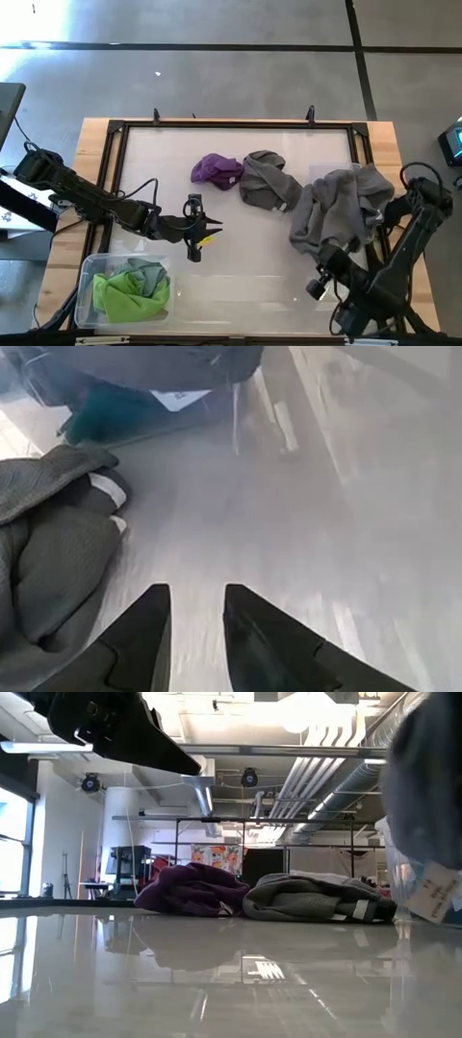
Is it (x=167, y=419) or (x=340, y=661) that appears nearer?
(x=340, y=661)

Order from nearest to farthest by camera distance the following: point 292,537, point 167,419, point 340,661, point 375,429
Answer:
point 340,661, point 292,537, point 375,429, point 167,419

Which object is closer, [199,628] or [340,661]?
[340,661]

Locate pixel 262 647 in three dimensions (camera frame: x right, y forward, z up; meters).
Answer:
(0.005, 0.076, -0.022)

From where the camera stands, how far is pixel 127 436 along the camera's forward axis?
1.351 ft

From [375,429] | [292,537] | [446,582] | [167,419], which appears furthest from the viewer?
[167,419]

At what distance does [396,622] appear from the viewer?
253 mm

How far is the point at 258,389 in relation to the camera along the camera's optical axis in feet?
1.37

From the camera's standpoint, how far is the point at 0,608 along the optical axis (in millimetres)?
267

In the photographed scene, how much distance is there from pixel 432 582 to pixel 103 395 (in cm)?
28.0

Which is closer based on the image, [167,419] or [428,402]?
[428,402]

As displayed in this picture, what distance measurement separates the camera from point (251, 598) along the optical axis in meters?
0.10

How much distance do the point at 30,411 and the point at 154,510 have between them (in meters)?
0.15

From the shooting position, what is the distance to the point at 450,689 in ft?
0.75

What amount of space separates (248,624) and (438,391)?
1.091ft

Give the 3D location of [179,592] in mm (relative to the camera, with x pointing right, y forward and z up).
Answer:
(-36, 296, -49)

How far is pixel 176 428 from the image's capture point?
40.9 centimetres

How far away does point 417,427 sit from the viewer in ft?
1.11

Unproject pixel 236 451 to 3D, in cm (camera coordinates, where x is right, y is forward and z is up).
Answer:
(0.3, 37.0, 5.5)

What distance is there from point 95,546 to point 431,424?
0.26 metres

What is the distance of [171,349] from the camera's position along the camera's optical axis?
0.28 meters

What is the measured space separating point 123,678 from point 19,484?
31.0cm

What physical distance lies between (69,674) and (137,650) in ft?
0.04
